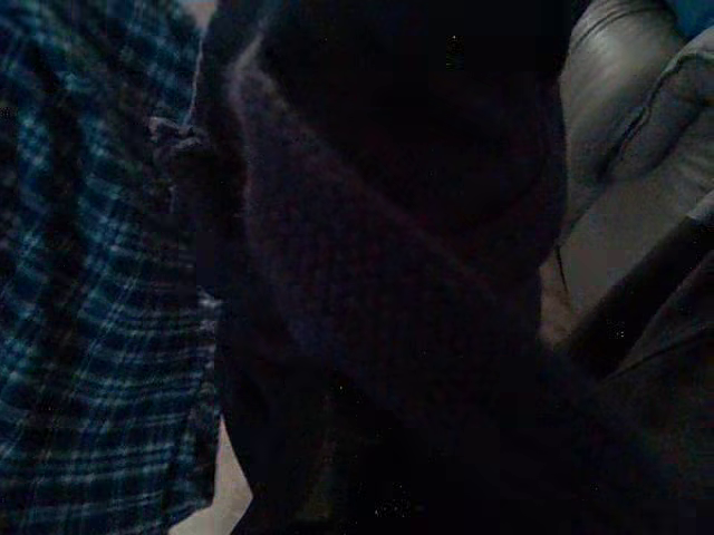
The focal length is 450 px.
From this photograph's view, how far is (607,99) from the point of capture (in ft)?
1.637

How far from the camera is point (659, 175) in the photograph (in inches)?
19.38

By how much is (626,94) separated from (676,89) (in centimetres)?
5.2

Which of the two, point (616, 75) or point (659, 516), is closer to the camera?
point (659, 516)

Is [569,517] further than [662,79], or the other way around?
[662,79]

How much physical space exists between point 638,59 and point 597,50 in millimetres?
54

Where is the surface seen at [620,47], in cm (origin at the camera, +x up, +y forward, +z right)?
(23.9, 50.7, 29.6)

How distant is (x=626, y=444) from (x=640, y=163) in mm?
540

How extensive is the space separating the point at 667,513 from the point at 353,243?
0.053 meters

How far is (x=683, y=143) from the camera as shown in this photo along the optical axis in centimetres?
46.3

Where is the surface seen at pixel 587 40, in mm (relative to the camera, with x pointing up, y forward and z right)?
(264, 543, 277)

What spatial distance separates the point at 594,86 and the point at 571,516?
570mm

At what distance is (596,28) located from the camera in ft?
1.769

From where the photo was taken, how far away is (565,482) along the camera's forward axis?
0.061 m

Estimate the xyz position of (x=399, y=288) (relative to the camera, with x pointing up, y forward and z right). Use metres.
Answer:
(-0.004, 0.059, 0.006)

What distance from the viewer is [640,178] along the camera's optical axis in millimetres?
513

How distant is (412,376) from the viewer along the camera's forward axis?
5.9 centimetres

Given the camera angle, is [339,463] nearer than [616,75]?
Yes

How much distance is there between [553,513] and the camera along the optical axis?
0.061 meters

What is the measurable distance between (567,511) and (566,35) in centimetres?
7.5

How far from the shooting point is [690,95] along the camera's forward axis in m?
0.430
